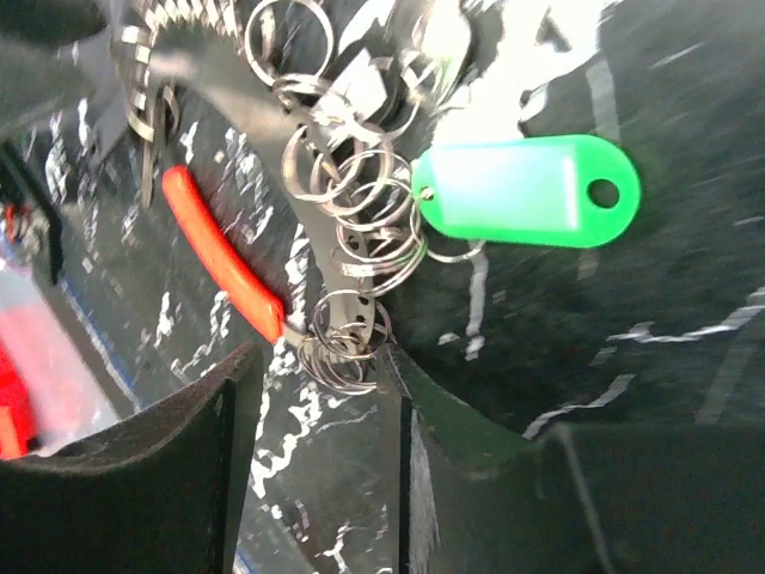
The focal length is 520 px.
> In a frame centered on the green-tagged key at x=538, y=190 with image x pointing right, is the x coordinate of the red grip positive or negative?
Negative.
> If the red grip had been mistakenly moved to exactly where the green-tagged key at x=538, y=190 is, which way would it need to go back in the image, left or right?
Left.
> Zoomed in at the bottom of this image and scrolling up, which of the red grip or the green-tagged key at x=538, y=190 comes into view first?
The red grip.
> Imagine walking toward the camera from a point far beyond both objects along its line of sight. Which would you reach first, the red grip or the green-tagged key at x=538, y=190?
The red grip.
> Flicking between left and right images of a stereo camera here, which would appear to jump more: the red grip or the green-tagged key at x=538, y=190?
The green-tagged key.
